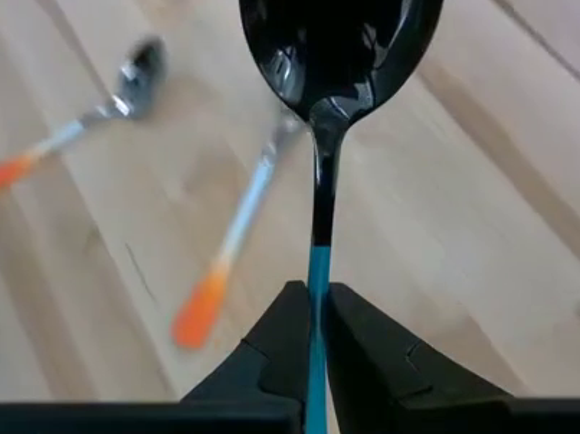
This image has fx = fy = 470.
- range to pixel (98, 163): 27 centimeters
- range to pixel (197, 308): 23 centimeters
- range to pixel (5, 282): 28 centimeters
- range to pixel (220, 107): 24 centimeters
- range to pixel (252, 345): 7 centimeters
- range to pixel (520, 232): 18 centimeters
